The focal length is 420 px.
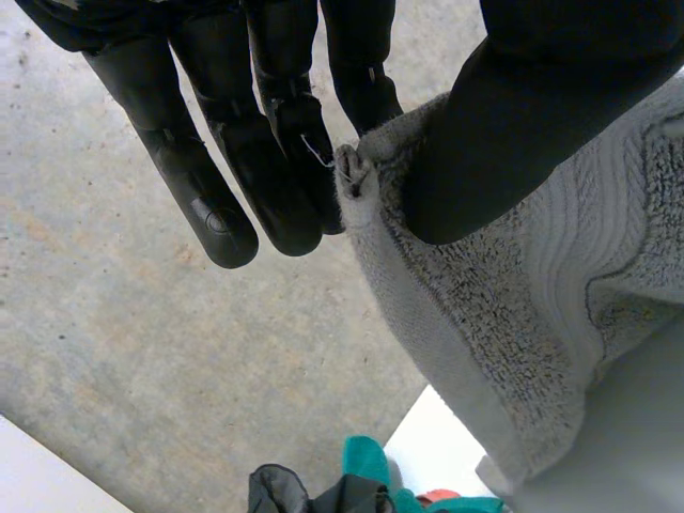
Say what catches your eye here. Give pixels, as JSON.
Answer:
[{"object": "towel", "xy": [534, 290]}]

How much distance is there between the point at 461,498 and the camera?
13.52 inches

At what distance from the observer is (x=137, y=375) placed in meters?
0.597

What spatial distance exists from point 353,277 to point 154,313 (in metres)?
0.296

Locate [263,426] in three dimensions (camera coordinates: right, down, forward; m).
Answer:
(-0.117, 0.245, 0.612)

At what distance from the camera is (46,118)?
60.8 cm

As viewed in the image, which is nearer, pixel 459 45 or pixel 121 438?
pixel 121 438

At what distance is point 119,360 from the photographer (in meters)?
0.596

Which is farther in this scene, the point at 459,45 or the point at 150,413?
the point at 459,45

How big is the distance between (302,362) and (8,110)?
564mm

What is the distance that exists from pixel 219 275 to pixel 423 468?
0.379 m

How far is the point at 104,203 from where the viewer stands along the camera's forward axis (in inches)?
23.97

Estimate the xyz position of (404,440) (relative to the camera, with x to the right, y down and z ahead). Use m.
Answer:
(0.086, 0.253, 0.584)

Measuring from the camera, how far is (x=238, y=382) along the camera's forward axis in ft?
2.011

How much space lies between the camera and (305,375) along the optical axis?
0.625m

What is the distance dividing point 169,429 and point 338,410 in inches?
9.60

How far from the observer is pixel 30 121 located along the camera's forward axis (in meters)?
0.605
